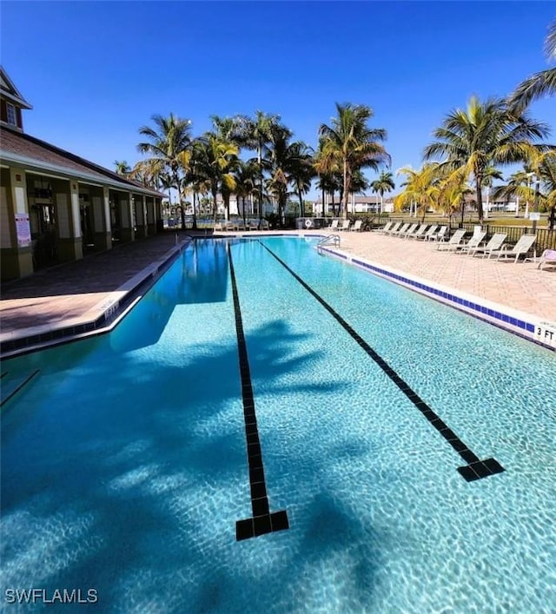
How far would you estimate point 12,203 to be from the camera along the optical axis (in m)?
10.4

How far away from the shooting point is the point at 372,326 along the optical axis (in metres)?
7.77

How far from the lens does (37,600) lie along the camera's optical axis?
7.86 ft

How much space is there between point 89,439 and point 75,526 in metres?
1.24

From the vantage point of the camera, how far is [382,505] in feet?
10.2

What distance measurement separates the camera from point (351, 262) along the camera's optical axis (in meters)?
15.7

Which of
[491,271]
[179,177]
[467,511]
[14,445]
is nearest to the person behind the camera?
[467,511]

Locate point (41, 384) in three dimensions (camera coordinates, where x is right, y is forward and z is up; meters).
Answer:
(-3.11, 5.37, -1.02)

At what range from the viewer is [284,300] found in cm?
1004

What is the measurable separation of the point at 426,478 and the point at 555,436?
1567mm

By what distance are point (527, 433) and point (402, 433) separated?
4.00 feet

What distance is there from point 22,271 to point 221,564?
11.1 meters

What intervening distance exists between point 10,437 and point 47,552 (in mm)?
1844

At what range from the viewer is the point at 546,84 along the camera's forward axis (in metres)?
11.5

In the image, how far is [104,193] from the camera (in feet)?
58.8

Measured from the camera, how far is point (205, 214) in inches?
2404

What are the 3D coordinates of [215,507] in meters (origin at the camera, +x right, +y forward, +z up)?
(-0.48, 3.14, -1.54)

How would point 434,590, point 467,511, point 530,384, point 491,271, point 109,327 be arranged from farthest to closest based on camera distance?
1. point 491,271
2. point 109,327
3. point 530,384
4. point 467,511
5. point 434,590

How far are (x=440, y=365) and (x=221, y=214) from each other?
172ft

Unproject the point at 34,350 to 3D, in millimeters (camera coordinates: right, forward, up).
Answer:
(-3731, 6258, -665)

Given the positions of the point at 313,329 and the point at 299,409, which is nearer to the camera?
the point at 299,409

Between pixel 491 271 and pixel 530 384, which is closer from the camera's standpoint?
pixel 530 384

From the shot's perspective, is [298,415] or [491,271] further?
[491,271]
